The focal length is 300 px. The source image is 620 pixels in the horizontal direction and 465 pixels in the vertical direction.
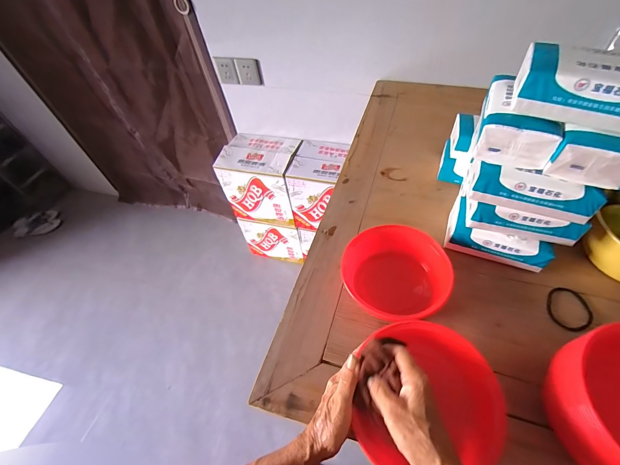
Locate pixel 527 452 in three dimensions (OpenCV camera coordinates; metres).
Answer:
(0.282, 0.285, 0.357)

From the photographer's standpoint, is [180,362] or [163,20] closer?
[163,20]

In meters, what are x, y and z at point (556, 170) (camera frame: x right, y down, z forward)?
(0.323, -0.080, 0.372)

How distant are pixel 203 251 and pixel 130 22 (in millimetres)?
1030

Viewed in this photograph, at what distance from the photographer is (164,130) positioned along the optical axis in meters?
1.433

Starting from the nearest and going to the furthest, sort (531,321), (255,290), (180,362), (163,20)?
(531,321)
(163,20)
(180,362)
(255,290)

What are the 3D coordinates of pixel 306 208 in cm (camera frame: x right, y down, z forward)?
(-1.1, -9.5, 121.7)

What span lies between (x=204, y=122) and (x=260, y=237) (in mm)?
576

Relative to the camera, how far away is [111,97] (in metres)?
1.402

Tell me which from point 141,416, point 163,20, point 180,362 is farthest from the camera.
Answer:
point 180,362

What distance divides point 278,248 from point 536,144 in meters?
1.241

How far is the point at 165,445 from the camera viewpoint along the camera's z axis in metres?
1.103

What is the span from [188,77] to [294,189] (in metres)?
0.617

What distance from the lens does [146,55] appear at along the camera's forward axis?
1216 millimetres

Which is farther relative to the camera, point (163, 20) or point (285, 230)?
point (285, 230)

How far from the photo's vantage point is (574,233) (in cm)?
41.9

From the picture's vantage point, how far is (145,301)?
5.121 ft

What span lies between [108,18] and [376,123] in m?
1.046

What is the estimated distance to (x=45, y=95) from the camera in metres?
1.611

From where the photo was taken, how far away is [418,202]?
0.612 meters

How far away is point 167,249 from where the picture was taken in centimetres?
175.2

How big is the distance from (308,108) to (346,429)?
121.1 centimetres
